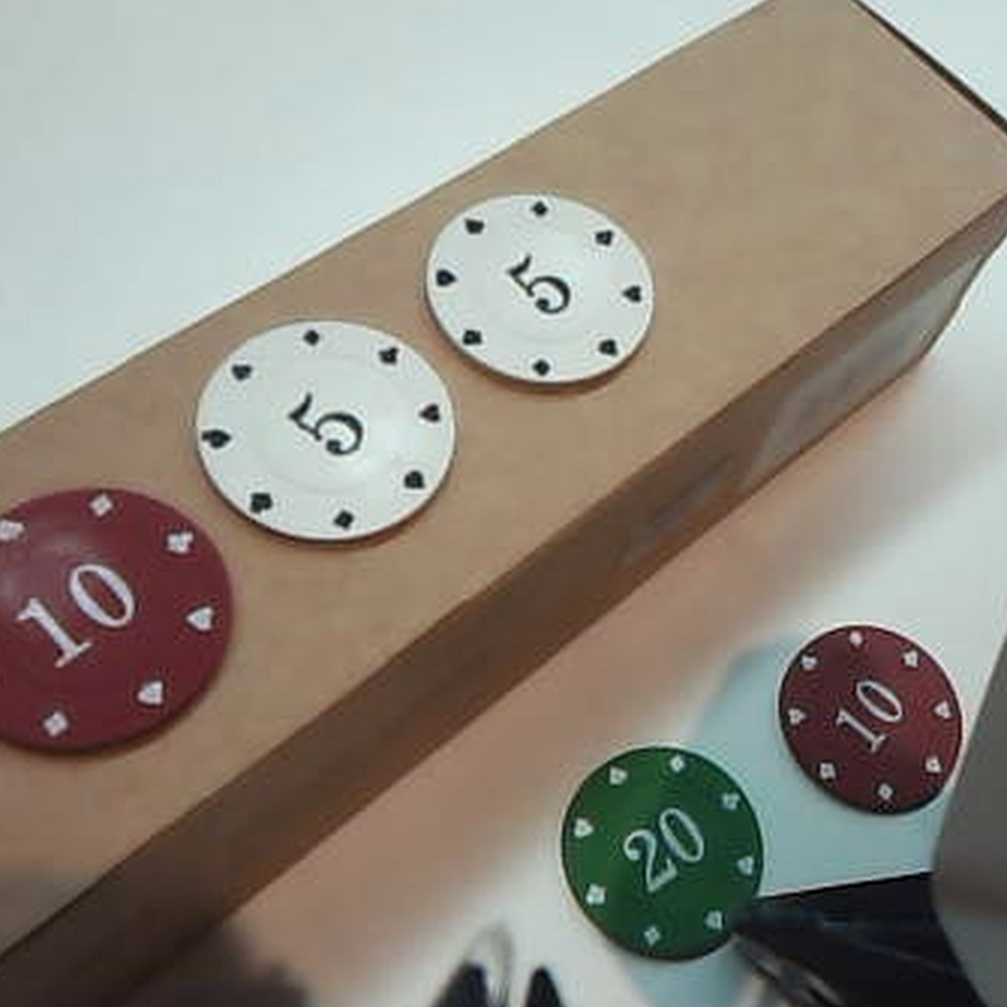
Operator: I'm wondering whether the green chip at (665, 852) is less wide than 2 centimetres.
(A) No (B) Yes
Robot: A
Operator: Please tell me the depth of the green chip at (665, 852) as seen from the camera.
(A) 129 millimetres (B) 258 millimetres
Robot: B
